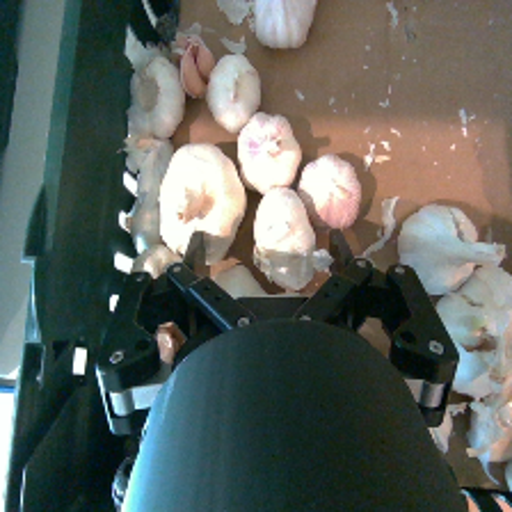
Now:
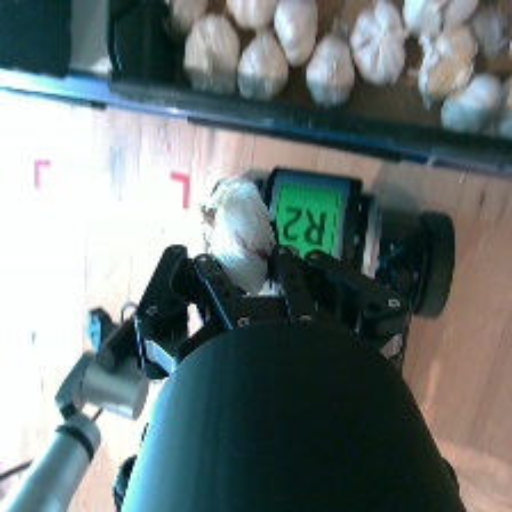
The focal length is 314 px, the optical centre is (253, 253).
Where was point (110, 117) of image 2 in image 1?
hidden
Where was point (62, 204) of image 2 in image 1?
out of view
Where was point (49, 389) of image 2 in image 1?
out of view
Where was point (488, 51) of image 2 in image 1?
out of view
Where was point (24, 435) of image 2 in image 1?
out of view
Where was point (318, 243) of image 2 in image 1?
out of view
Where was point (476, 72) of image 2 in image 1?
out of view
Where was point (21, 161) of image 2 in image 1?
out of view
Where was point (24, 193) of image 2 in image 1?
out of view
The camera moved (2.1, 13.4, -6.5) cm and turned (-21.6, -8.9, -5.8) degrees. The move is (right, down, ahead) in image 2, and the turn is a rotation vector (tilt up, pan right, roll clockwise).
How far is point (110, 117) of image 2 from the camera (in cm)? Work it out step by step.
In image 1: hidden, so can't triangulate
Estimated depth ≈ 91.4 cm
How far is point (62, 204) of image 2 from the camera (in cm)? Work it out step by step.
In image 1: out of view, so can't triangulate
Estimated depth ≈ 100.9 cm
